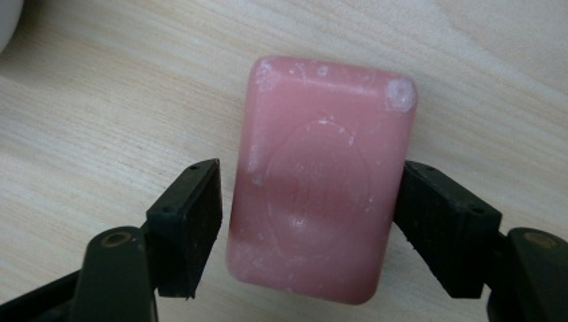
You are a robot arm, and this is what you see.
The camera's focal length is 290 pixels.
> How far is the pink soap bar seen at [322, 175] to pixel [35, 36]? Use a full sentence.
Measured in 3D, the distance from the pink soap bar seen at [322, 175] to pixel [35, 36] is 0.138m.
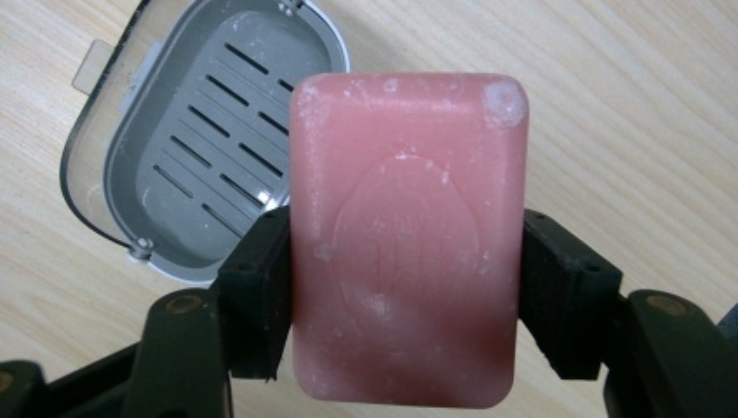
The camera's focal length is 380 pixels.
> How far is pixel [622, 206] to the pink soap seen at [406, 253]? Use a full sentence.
Measured in 3D, the distance from pixel [622, 206] to the pink soap seen at [406, 253] is 0.195m.
